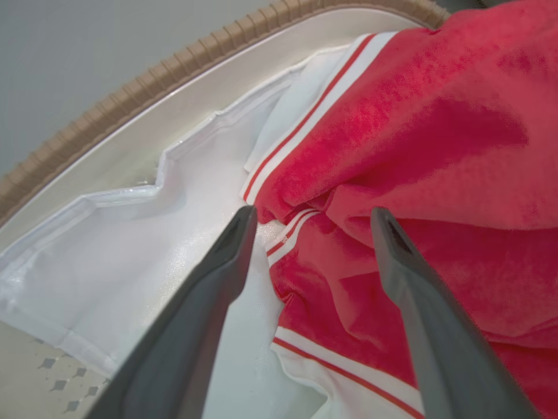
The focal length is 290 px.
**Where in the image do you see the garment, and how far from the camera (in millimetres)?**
317,244, 181 millimetres

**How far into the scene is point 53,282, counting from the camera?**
146 millimetres.

